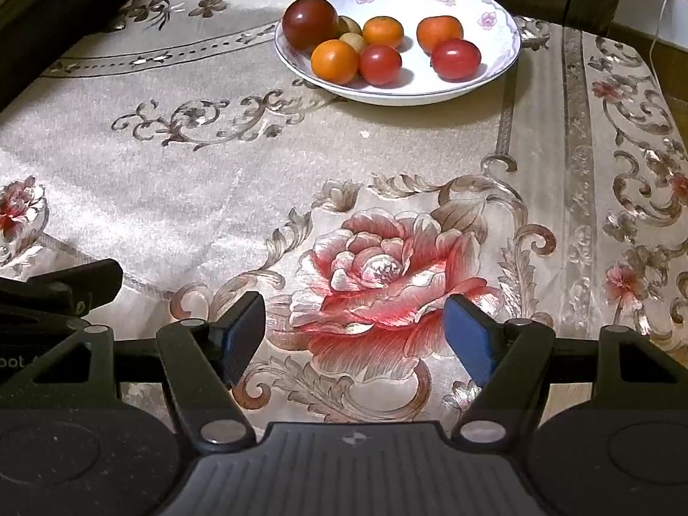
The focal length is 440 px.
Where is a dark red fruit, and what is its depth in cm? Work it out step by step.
Position in the image: (311, 24)
Endpoints: (284, 38), (334, 8)
Apparent span = sqrt((334 - 284)**2 + (38 - 8)**2) = 58 px
True span ~ 4.1 cm
Distance = focal length * true span / apparent span = 440 * 4.1 / 58 = 31.1 cm
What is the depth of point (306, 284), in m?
0.212
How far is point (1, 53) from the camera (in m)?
0.308
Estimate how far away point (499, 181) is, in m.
0.247
